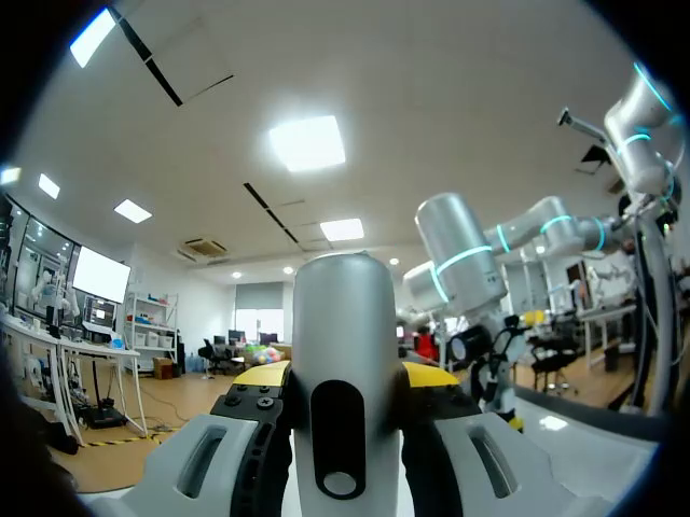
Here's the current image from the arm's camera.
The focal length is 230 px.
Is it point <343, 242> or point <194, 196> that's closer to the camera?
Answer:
That would be point <194, 196>.
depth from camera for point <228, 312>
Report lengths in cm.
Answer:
I'd estimate 567 cm.
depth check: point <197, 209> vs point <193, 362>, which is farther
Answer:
Point <193, 362>, I'd say.
